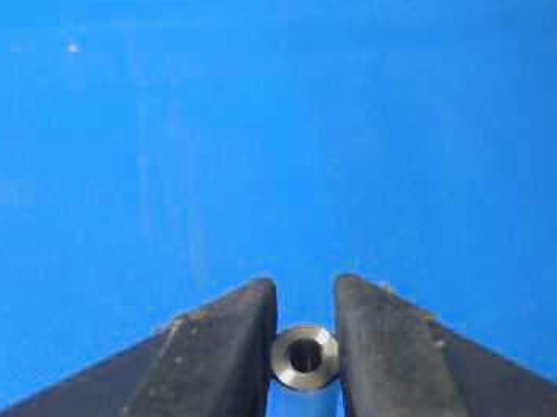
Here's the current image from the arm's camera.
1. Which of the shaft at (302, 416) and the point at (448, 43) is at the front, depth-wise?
The shaft at (302, 416).
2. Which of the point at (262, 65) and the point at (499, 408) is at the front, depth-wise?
The point at (499, 408).
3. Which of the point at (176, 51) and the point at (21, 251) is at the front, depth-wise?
The point at (21, 251).
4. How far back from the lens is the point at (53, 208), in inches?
12.1 inches.
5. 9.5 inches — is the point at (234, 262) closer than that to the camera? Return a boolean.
False
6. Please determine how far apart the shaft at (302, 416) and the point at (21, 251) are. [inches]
6.7 inches.
